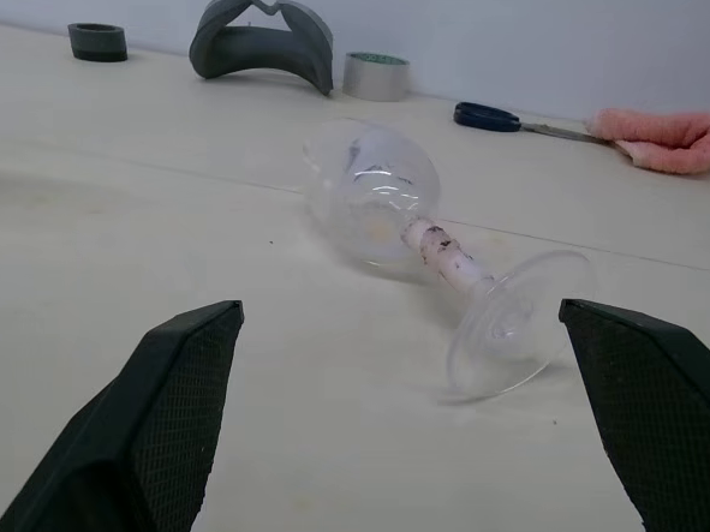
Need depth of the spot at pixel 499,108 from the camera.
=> 0.672m
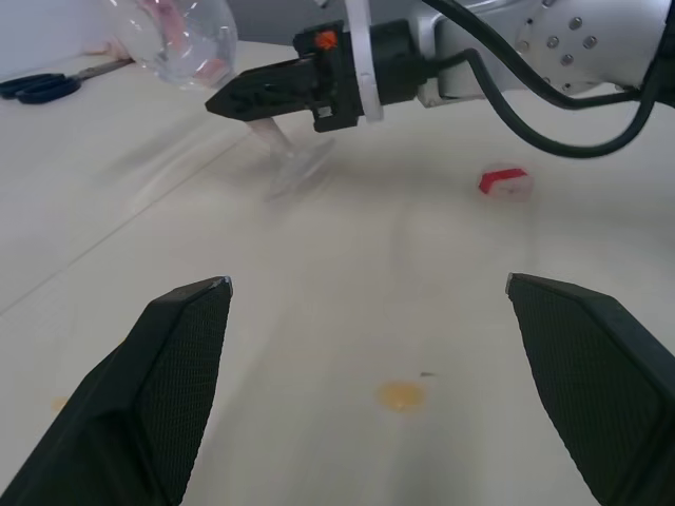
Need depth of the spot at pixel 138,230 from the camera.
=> 0.291m
